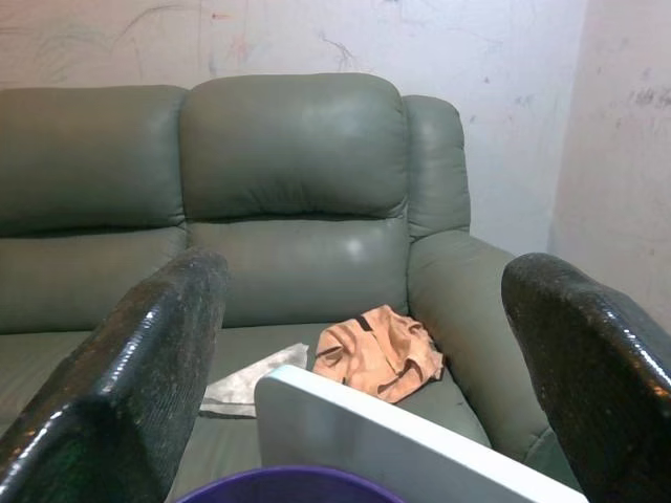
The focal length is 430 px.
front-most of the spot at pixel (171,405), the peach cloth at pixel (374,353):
the spot at pixel (171,405)
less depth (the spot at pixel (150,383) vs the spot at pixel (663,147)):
the spot at pixel (150,383)
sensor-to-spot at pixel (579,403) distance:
7.1 cm
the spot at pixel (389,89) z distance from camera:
104.9 cm
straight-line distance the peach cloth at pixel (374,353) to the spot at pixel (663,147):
76.7 cm
